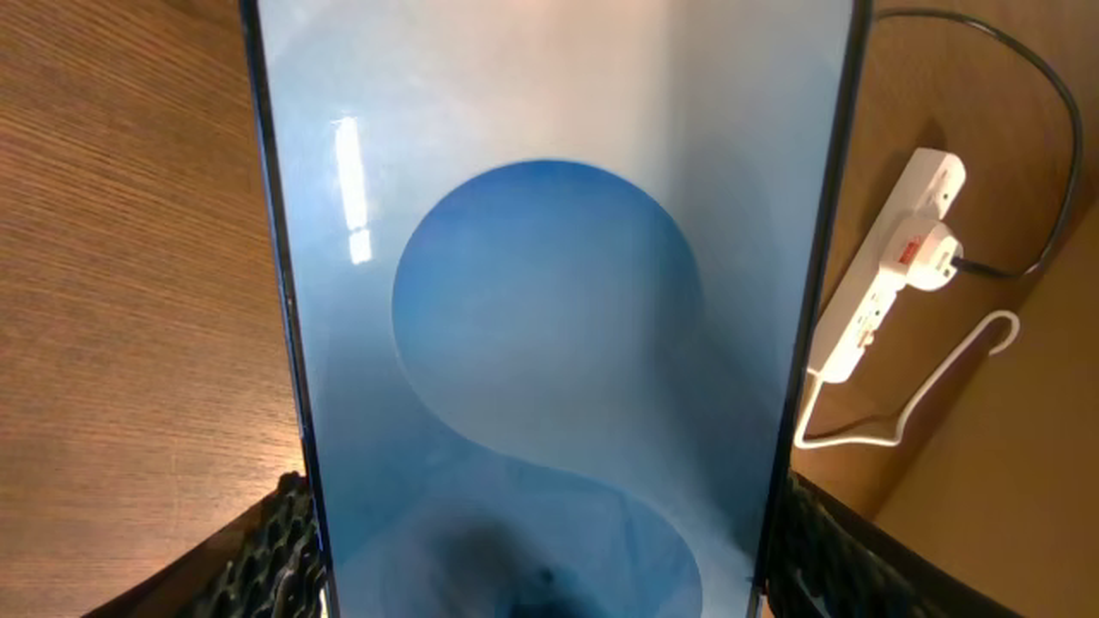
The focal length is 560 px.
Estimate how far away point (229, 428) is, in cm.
25.1
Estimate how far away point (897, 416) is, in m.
0.670
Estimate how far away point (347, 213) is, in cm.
7.1
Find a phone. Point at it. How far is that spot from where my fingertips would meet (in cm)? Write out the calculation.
Where the fingertips would meet: at (545, 507), depth ≈ 9.5 cm
Phone: at (555, 162), depth ≈ 7.1 cm
Forward = object depth - fingertip depth = 7.1 - 9.5 = -2.4 cm
Right of the fingertips ≈ 0.2 cm
Down from the fingertips ≈ -5.3 cm
Total distance = √(forward² + right² + down²) = √((-2.4)² + 0.2² + (-5.3)²) = 5.8 cm
